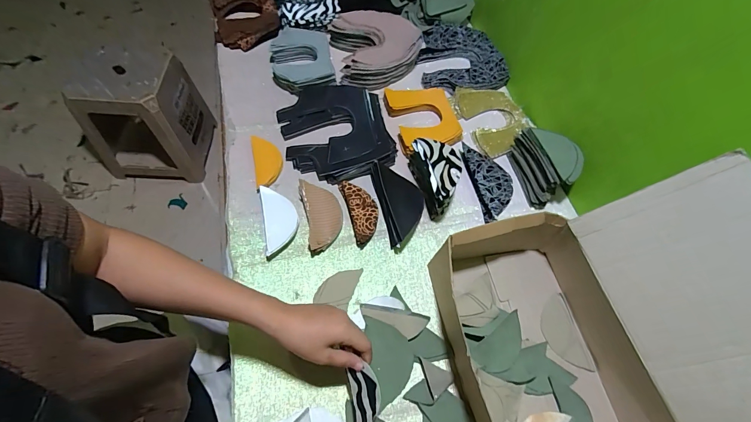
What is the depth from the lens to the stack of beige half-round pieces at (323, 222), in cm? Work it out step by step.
Edges: (302, 179), (315, 255)
Physical size across the view ≈ 12.6 cm
Size in pixels = √((315 - 302)² + (255 - 179)²) = 77 px
Focal length ≈ 340 px
Depth = focal length × physical size / size in pixels = 340 × 12.6 / 77 = 55.6 cm
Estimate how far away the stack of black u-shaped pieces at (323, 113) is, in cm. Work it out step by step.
Edges: (282, 135), (391, 136)
Physical size across the view ≈ 20.3 cm
Size in pixels = √((391 - 282)² + (136 - 135)²) = 109 px
Depth = focal length × physical size / size in pixels = 340 × 20.3 / 109 = 63.3 cm
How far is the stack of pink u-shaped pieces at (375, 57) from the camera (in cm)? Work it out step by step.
Edges: (329, 42), (422, 42)
Physical size across the view ≈ 20.0 cm
Size in pixels = 422 - 329 = 93 px
Depth = focal length × physical size / size in pixels = 340 × 20.0 / 93 = 73.1 cm
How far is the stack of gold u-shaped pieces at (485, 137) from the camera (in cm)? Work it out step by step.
Edges: (456, 88), (511, 147)
Physical size across the view ≈ 16.4 cm
Size in pixels = √((511 - 456)² + (147 - 88)²) = 81 px
Depth = focal length × physical size / size in pixels = 340 × 16.4 / 81 = 68.8 cm
